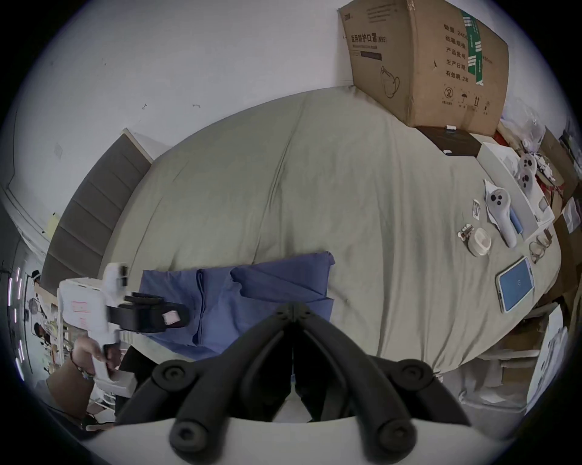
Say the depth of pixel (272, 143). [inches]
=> about 19.1 inches
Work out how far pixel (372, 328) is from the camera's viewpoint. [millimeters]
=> about 196 millimeters
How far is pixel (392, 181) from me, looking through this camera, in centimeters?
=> about 30.4 centimeters
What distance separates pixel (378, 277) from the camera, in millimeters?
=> about 228 millimeters
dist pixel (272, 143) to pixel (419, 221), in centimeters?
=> about 45.0 centimeters
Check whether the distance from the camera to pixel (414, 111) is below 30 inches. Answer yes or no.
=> yes
